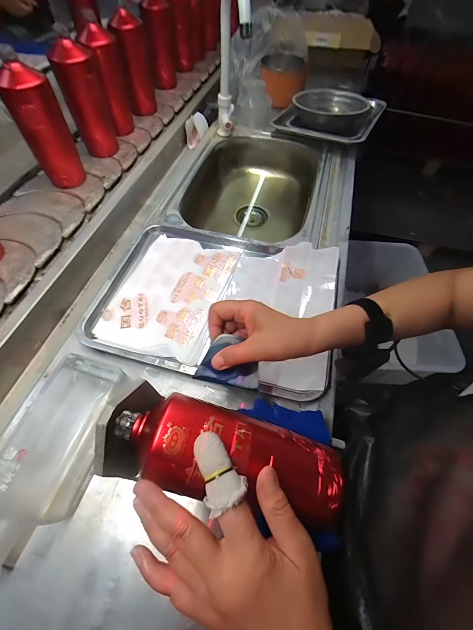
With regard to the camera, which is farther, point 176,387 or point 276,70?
point 276,70

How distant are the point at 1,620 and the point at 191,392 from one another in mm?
286

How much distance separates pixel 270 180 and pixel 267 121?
0.150 metres

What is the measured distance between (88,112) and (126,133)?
0.519 feet

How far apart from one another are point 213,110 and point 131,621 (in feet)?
3.350

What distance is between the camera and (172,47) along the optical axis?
81.6 cm

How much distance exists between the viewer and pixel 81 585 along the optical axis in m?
0.287

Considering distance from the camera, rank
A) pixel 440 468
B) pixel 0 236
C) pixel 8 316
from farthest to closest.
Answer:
pixel 0 236 → pixel 8 316 → pixel 440 468

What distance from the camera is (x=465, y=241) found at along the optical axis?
56.22 inches

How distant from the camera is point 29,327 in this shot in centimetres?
42.9

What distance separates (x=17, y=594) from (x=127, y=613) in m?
0.120

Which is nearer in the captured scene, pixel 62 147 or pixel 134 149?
pixel 62 147

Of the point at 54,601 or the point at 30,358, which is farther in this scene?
the point at 30,358

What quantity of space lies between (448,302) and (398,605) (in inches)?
11.79

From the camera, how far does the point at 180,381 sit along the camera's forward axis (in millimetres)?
397

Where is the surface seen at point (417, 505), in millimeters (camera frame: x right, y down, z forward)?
(155, 163, 233)

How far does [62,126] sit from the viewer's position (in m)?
0.523

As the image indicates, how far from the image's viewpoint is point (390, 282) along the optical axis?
4.027 feet

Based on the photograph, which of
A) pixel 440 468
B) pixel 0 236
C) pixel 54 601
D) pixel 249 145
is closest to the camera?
pixel 440 468

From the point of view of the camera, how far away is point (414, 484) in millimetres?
245

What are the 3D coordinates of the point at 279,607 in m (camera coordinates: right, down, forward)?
(0.028, 0.189, 0.176)

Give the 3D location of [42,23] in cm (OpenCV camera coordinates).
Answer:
(-79.9, -120.0, 112.5)

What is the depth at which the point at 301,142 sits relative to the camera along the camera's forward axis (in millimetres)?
736
